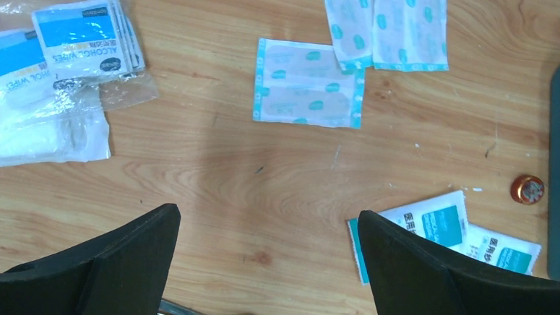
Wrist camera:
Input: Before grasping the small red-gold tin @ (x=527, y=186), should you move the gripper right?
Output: Yes
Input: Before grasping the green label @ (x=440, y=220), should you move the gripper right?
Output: Yes
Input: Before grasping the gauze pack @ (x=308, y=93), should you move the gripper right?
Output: Yes
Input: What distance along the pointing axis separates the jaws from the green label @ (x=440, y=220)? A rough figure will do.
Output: Only counting the approach direction, the green label @ (x=440, y=220) is forward of the fingertip plane by 6 cm.
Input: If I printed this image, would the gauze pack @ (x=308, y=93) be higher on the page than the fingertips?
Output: Yes.
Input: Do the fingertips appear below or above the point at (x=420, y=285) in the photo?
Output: In the photo, the fingertips are above the point at (x=420, y=285).
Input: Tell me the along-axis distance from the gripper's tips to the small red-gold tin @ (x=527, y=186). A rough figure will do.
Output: The approach-axis offset between the TCP and the small red-gold tin @ (x=527, y=186) is 9 cm.
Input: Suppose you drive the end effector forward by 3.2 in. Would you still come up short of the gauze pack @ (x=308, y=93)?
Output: Yes
